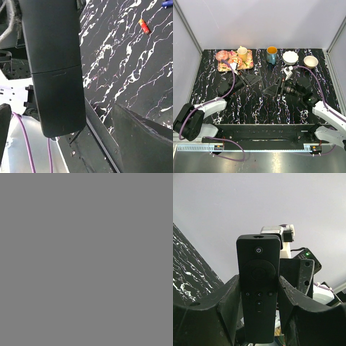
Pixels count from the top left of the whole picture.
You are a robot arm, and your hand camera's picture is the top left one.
Query: how far r the fingers from the batteries at <171, 1>
I need it in centimetres.
Result: 38.3
